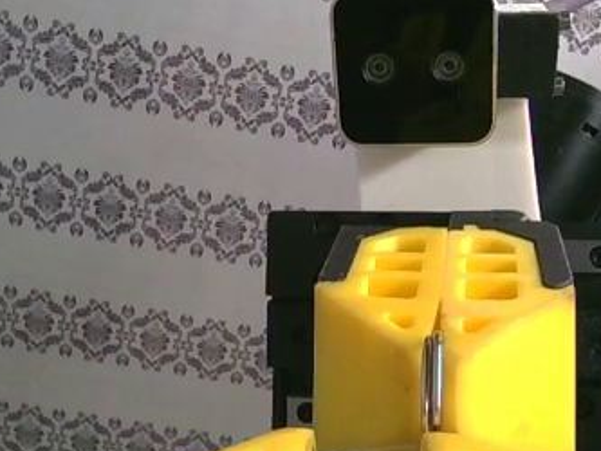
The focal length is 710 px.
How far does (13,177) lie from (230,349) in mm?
273

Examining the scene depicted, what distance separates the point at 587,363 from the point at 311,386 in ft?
0.250

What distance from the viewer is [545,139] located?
251 mm

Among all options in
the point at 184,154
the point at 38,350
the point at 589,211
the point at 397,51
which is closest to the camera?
the point at 397,51

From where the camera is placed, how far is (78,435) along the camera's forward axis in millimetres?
793

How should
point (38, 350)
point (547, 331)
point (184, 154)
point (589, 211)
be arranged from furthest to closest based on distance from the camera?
point (38, 350), point (184, 154), point (589, 211), point (547, 331)

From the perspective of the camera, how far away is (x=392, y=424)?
117mm

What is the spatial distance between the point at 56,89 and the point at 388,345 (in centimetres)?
63.4

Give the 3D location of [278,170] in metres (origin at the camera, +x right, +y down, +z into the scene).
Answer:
(-0.020, -0.054, 0.697)

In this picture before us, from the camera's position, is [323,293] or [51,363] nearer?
[323,293]

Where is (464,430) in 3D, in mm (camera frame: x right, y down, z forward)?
(26, 32, 111)

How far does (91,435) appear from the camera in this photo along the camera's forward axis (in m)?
0.792

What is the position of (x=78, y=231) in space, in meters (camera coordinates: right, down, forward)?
(-0.219, 0.006, 0.726)

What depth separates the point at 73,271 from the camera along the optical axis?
2.422 feet

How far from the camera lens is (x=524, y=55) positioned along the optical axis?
7.08 inches

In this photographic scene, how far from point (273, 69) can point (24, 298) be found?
0.346m

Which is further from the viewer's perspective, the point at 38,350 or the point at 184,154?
the point at 38,350

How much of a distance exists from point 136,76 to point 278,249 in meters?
0.523

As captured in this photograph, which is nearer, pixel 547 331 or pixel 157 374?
pixel 547 331

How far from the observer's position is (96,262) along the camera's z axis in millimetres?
734

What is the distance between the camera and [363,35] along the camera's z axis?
18.6 cm

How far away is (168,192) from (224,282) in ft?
0.351

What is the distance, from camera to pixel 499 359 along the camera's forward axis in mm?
115
